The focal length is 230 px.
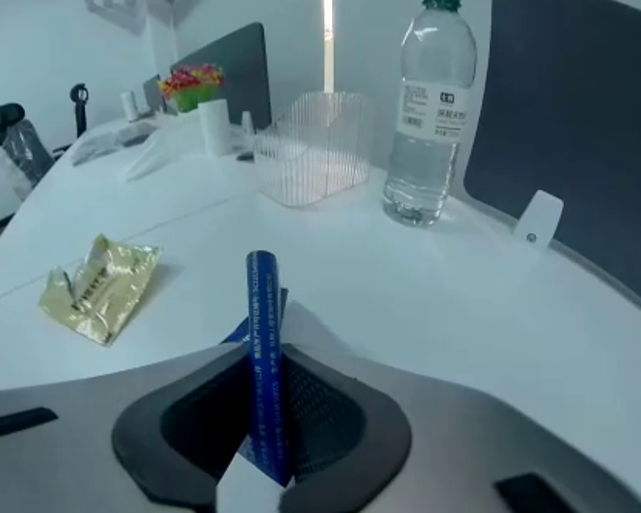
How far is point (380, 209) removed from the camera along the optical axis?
0.264 m

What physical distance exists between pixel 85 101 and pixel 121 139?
179.7 centimetres

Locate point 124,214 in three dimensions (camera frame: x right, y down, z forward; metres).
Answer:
(-0.247, -0.050, 0.228)

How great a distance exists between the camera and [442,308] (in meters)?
0.166

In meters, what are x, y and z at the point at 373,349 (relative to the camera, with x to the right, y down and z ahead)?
(0.032, 0.056, 0.140)

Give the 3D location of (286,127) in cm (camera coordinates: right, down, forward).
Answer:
(-3.8, -16.4, 26.9)

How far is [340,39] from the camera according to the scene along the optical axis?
0.521 metres

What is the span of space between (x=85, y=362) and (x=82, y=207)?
0.286 m

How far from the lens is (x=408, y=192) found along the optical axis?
0.222m

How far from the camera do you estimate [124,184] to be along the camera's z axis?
0.970 feet

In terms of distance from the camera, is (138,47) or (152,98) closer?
(152,98)

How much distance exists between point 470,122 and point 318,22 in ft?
1.768

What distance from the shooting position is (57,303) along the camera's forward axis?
116 mm

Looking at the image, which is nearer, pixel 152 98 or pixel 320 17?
pixel 320 17

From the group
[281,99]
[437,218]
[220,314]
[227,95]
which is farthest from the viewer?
[281,99]

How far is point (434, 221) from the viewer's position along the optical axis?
0.243m

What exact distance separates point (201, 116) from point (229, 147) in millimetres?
81

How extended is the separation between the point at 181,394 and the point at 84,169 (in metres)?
0.669

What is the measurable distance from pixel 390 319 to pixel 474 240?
14.3 centimetres

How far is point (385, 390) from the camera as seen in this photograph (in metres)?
0.074

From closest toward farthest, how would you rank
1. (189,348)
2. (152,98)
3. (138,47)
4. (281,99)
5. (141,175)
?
1. (189,348)
2. (141,175)
3. (281,99)
4. (152,98)
5. (138,47)

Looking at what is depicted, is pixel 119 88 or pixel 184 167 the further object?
pixel 119 88

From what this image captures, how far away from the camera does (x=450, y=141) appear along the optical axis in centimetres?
18.1
